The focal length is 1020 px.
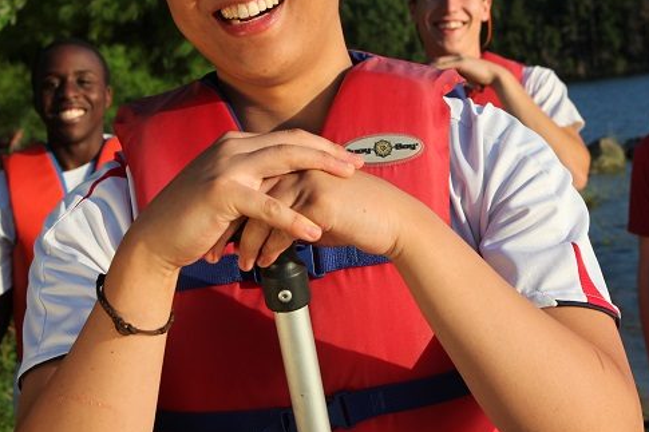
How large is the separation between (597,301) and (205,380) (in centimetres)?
61

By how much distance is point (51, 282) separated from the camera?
5.18ft

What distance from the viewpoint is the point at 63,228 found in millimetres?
1605

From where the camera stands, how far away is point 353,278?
160cm

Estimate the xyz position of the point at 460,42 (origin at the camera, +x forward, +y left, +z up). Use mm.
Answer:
(4011, -546, 696)

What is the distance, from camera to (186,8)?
1583 millimetres

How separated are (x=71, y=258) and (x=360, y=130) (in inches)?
19.5

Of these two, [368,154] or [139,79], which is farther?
[139,79]

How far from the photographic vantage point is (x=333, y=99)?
1705 mm

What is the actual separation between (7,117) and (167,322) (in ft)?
32.5

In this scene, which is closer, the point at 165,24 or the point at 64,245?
the point at 64,245

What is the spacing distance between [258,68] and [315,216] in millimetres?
401

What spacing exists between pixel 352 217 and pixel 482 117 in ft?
1.53

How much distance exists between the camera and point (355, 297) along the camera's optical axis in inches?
62.7

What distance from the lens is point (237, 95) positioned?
5.83 ft

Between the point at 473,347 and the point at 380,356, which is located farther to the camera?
the point at 380,356

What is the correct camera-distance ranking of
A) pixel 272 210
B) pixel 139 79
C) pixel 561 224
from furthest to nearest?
pixel 139 79 > pixel 561 224 > pixel 272 210

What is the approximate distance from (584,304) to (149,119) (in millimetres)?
803

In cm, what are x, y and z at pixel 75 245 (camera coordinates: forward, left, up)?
(160, 38, -4)

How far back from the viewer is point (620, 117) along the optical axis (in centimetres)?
4668

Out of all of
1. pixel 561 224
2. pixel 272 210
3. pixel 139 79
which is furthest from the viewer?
pixel 139 79

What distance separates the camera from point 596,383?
1358mm

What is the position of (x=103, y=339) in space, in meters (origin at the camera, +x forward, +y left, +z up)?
(1.37, 0.29, -0.16)
